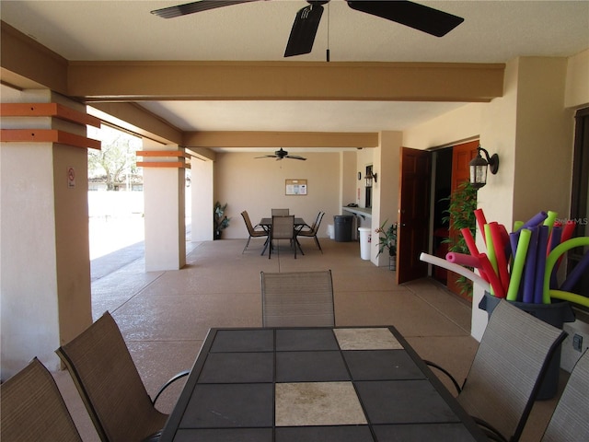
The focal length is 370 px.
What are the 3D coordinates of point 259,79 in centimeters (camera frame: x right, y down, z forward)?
(-28, -113, 293)

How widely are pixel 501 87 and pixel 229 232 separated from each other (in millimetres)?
8000

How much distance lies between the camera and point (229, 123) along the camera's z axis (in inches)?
224

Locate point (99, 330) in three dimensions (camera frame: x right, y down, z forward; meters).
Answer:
(-0.78, 0.44, 1.47)

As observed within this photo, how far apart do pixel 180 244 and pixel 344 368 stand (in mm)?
5316

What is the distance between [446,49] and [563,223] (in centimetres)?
159

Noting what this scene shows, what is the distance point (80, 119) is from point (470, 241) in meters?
3.13

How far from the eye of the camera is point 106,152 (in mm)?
19781

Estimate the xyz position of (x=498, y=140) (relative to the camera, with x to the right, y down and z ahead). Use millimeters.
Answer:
(1704, -673, 3064)

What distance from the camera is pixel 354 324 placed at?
12.2ft

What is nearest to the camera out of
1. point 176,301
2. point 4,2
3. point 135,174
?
point 4,2

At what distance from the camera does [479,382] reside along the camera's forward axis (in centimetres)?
158

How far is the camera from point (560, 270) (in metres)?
2.94

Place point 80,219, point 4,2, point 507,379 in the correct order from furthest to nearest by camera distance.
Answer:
point 80,219 > point 4,2 > point 507,379

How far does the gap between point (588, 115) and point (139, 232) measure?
11.3 metres

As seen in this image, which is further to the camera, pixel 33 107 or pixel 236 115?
pixel 236 115

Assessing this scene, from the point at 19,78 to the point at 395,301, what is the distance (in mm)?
4160

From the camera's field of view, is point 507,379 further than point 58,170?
No

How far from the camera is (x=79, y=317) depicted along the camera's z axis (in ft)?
10.1

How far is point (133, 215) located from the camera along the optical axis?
17.8 metres

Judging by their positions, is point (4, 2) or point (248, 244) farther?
point (248, 244)

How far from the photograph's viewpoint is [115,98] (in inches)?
118

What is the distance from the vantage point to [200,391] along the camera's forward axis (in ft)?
4.21
